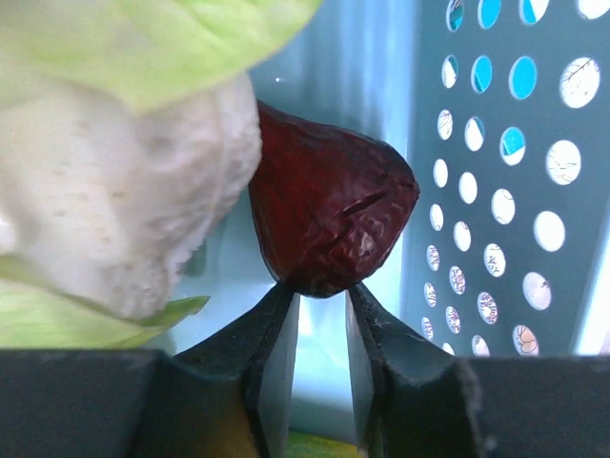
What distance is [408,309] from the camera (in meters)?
0.17

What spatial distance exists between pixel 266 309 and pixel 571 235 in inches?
2.86

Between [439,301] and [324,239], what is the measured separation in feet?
0.20

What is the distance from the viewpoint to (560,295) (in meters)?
0.09

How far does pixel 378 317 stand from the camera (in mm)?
100

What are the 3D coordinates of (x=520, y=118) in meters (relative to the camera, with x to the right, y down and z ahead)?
(0.050, -0.026, 0.092)

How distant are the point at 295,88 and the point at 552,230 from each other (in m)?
0.09

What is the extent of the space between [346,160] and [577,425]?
0.09 m

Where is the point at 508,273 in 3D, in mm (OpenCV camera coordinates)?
(53, 12, 103)

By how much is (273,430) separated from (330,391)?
0.11 m

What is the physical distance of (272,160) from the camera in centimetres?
10.8

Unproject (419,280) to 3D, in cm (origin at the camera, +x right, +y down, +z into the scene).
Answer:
(4.5, 2.0, 15.7)

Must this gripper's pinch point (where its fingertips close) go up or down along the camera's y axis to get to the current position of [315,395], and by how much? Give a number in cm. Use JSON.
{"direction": "down", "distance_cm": 5.5}

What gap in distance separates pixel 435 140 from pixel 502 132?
0.115 feet

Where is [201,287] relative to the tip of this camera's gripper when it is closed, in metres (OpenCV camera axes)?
(-0.045, 0.002, 0.007)

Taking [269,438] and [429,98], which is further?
[429,98]

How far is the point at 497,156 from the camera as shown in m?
0.10

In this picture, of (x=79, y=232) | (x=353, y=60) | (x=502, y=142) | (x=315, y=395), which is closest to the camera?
(x=79, y=232)

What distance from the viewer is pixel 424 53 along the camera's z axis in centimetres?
13.2

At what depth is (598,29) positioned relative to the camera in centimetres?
7.2

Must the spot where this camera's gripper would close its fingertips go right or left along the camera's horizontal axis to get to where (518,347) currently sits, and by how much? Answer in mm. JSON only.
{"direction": "right", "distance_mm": 50}

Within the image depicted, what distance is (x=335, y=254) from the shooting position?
10.8cm

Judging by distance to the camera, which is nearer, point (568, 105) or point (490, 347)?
point (568, 105)

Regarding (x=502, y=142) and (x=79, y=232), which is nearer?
(x=79, y=232)

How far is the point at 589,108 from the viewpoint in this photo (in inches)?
2.94

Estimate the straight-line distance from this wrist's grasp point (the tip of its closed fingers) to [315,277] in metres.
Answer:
0.04

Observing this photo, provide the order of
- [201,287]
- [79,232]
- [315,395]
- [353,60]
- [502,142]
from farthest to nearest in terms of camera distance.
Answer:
[315,395], [201,287], [353,60], [502,142], [79,232]
